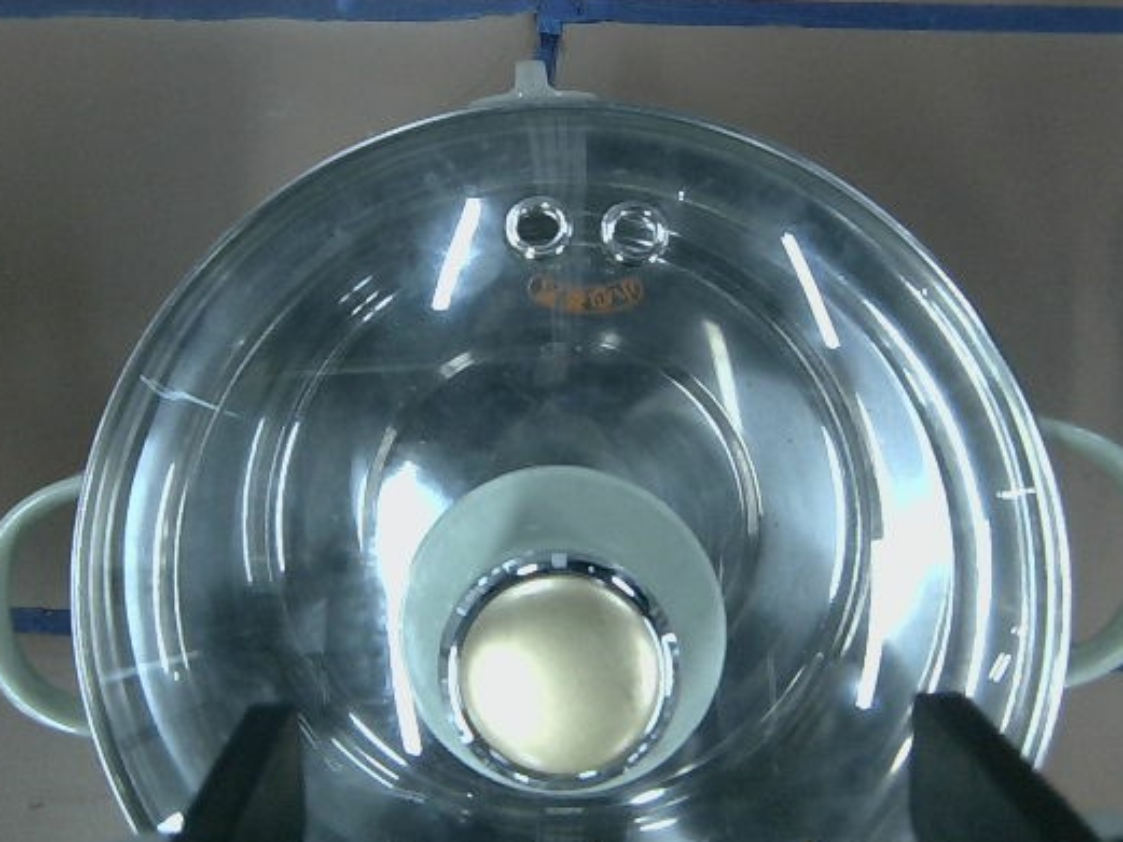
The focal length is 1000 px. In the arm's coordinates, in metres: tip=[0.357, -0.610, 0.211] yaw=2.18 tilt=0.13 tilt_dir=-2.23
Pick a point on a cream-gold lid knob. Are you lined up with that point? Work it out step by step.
Cream-gold lid knob: pixel (561, 677)
Where the gripper would land: (596, 681)
Error right in the picture: about -0.006 m
Error up in the picture: about 0.002 m
Picture right, in the arm's axes = (cos(yaw), sin(yaw)) = (cos(2.18), sin(2.18)) = (-0.572, 0.820)
Picture up, in the arm's axes = (-sin(yaw), cos(yaw)) = (-0.820, -0.572)
Move = error right * picture right + error up * picture up = -0.006 * (-0.572, 0.820) + 0.002 * (-0.820, -0.572) = (0.002, -0.006) m
Target = tip + move = (0.357, -0.610) + (0.002, -0.006) = (0.359, -0.616) m
Length of the move = sqrt(0.002^2 + (-0.006)^2) = 0.006 m
Lined up (within 0.02 m)? 0.006 < 0.02, so yes
